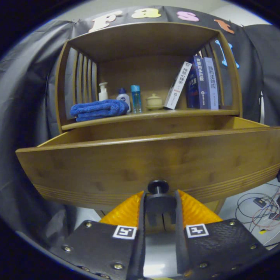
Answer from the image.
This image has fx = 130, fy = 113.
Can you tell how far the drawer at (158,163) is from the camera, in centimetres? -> About 14.6 centimetres from the camera.
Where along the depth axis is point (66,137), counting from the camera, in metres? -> Around 0.321 metres.
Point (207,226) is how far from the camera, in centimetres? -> Its depth is about 5.4 centimetres.
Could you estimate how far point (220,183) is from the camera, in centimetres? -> Depth: 14.8 centimetres.
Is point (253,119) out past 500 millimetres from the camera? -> Yes.
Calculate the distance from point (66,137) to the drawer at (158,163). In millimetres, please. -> I get 295 millimetres.
